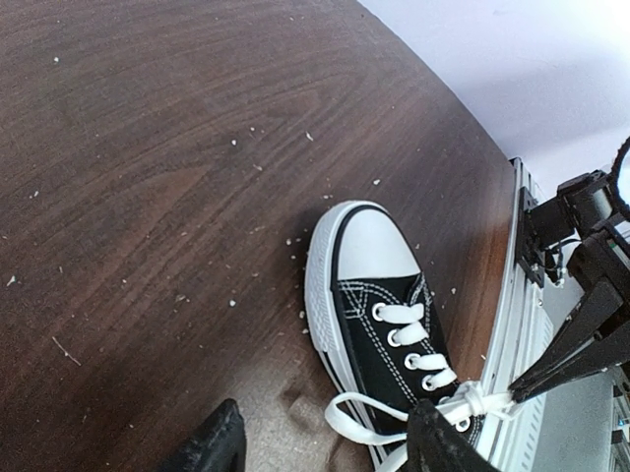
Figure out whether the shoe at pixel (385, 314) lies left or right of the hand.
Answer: Right for the shoe at pixel (385, 314).
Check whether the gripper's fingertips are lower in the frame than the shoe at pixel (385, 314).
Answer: Yes.
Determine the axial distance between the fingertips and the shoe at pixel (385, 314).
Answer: The shoe at pixel (385, 314) is 0.076 meters ahead.
